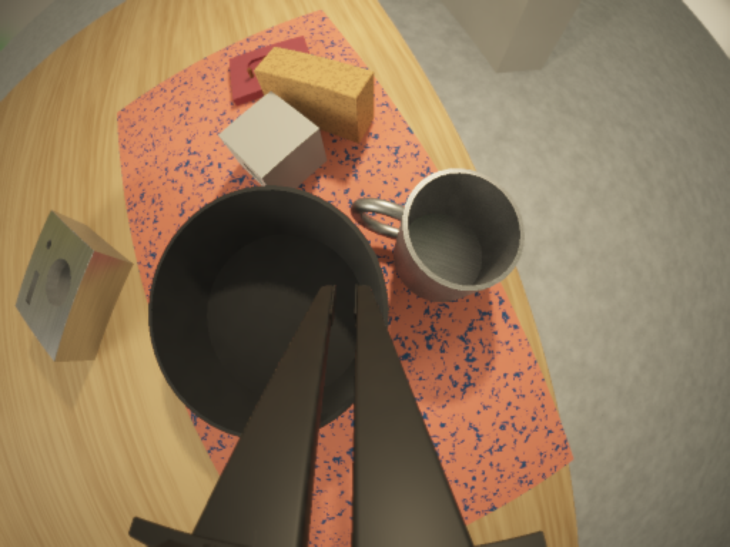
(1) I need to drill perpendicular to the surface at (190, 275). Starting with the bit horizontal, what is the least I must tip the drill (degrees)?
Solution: 11
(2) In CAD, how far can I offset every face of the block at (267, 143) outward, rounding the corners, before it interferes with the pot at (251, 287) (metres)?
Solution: 0.015
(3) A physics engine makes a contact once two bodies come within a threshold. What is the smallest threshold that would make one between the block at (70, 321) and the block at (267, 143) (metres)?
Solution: 0.147
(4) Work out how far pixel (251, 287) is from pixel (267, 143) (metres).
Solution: 0.118
